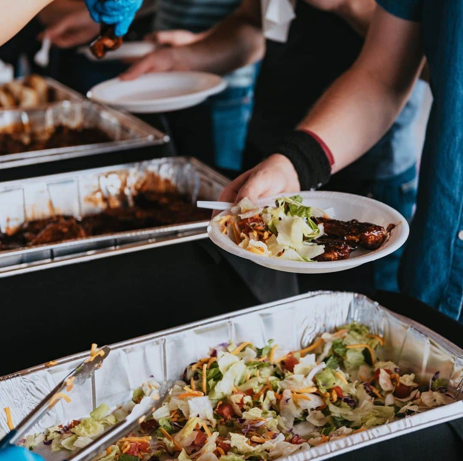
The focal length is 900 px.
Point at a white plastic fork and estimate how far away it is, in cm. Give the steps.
Location: (229, 205)
Endpoints: (196, 204), (335, 214)
Span in the image = sqrt((335 - 196)^2 + (214 - 204)^2) = 139 px
Physical span ≈ 17.4 cm
Distance = focal length * physical span / span in the image = 900 * 17.4 / 139 = 112.7 cm
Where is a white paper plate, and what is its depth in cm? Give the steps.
Location: (342, 213)
Endpoints: (217, 245), (406, 221)
Span in the image = sqrt((406 - 217)^2 + (245 - 221)^2) = 191 px
Physical span ≈ 22.3 cm
Distance = focal length * physical span / span in the image = 900 * 22.3 / 191 = 105.1 cm
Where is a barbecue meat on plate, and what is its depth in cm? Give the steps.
Location: (354, 232)
Endpoints: (312, 218), (384, 240)
Span in the image = sqrt((384 - 312)^2 + (240 - 218)^2) = 75 px
Physical span ≈ 8.8 cm
Distance = focal length * physical span / span in the image = 900 * 8.8 / 75 = 105.6 cm
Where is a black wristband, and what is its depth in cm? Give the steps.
Location: (305, 159)
Endpoints: (287, 134), (324, 184)
Span in the image = sqrt((324 - 287)^2 + (184 - 134)^2) = 62 px
Physical span ≈ 8.3 cm
Distance = focal length * physical span / span in the image = 900 * 8.3 / 62 = 120.5 cm
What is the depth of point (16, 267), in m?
1.202
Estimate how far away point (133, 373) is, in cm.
104.2
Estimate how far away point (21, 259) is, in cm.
121.6
